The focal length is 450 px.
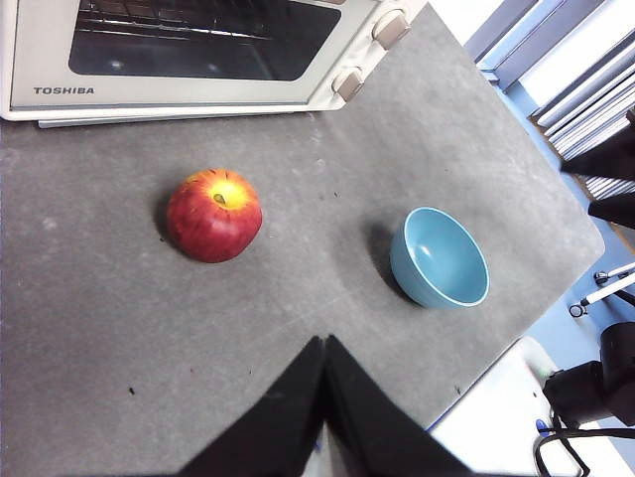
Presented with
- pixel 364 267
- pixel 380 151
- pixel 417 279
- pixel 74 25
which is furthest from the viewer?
pixel 380 151

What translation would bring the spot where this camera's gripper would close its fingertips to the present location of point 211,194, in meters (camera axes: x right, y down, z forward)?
(-0.088, -0.064, 0.221)

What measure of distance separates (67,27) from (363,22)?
10.36 inches

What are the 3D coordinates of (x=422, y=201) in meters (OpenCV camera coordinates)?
(0.134, -0.052, 0.621)

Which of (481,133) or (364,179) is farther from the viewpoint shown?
(481,133)

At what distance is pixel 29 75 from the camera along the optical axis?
0.998ft

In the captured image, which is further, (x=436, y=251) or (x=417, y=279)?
(x=436, y=251)

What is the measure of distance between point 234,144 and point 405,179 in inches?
10.06

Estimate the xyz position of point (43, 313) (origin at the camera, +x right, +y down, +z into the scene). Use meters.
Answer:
(-0.188, 0.050, 0.301)

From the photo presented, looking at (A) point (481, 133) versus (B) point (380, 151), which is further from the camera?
(A) point (481, 133)

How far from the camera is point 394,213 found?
1.880ft

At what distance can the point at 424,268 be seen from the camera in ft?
1.777

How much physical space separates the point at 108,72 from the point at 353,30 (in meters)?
0.231

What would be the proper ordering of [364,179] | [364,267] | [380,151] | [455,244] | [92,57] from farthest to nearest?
[380,151] > [364,179] > [455,244] > [364,267] > [92,57]

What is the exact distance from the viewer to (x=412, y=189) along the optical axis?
62.4 cm

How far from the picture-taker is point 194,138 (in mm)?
451

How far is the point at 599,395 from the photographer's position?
49.7 cm

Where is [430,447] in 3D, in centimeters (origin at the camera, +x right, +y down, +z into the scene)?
(1.6, 3.2, 6.9)

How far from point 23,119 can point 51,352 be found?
17.3 cm

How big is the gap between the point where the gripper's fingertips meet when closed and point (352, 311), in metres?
0.333

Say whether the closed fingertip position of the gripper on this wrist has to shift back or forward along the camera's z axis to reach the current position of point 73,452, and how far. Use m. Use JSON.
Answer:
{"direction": "forward", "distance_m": 0.150}

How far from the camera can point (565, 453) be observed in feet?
1.690

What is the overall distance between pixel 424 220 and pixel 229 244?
25.2 centimetres

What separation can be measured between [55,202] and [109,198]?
1.55 inches

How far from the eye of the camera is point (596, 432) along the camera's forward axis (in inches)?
20.21

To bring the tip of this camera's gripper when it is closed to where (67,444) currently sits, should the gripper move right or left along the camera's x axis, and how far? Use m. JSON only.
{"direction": "left", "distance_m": 0.157}

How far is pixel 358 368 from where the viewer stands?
96mm
